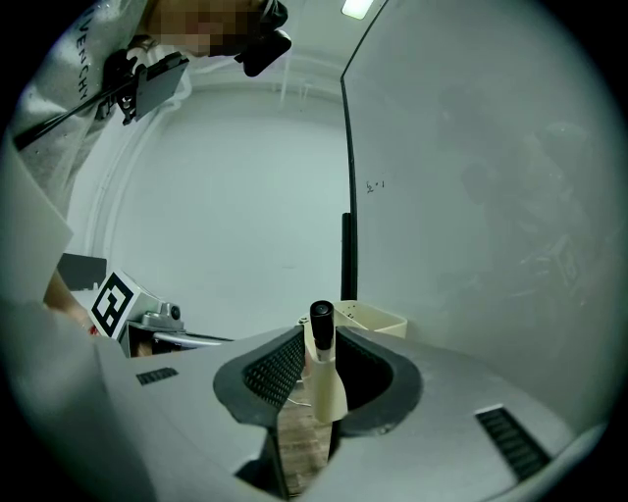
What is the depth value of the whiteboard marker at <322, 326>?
0.099 meters
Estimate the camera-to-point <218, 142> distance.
1.250 meters
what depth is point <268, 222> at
1.310 meters
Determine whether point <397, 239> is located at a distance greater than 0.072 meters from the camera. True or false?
True
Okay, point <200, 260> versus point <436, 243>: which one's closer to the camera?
Point <436, 243>
